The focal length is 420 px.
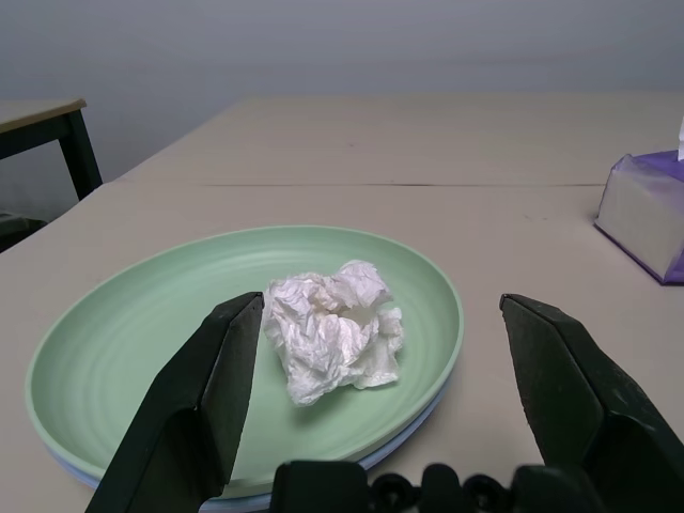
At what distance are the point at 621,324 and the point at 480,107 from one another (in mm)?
655

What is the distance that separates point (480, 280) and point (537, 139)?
395 mm

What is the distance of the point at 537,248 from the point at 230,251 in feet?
0.722

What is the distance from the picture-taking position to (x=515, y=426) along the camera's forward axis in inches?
6.88

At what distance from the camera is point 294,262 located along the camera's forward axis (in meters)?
0.270

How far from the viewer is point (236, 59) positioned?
4.006 ft

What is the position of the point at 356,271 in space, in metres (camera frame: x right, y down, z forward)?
(0.006, 0.005, 0.191)

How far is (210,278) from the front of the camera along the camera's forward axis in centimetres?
26.3

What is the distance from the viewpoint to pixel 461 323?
0.596 ft

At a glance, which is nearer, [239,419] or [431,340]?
[239,419]

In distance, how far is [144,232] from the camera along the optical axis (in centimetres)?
35.4

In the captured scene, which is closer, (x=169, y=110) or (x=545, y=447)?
(x=545, y=447)

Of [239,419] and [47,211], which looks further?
[47,211]

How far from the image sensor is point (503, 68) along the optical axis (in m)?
1.146

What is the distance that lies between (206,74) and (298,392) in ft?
4.364

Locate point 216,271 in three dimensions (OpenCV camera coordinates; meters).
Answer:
(-0.082, 0.007, 0.268)

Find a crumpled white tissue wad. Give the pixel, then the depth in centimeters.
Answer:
[330,341], 15.4 centimeters

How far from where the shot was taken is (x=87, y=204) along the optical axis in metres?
0.421
